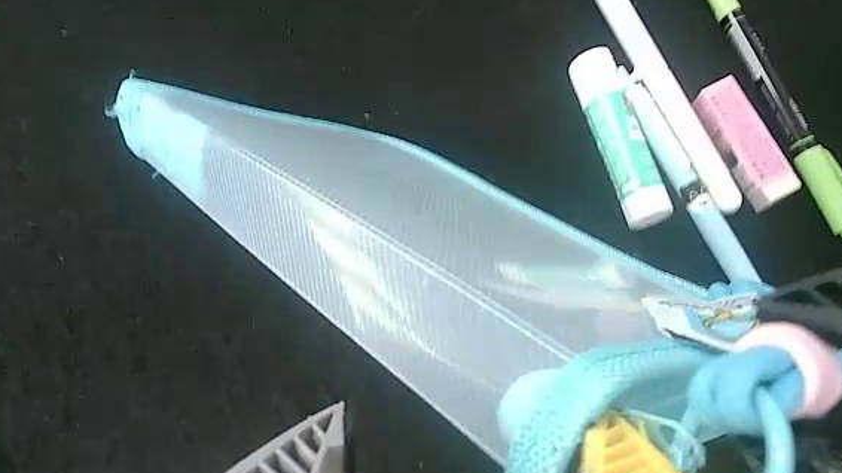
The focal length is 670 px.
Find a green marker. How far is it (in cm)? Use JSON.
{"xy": [778, 97], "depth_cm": 27.0}
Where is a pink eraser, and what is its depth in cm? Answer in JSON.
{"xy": [747, 142], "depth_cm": 26.2}
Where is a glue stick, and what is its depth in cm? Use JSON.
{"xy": [622, 139], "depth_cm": 26.2}
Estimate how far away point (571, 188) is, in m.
0.278
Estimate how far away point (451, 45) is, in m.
0.299
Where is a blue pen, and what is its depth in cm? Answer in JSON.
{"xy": [707, 222], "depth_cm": 26.1}
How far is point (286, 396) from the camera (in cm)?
27.4
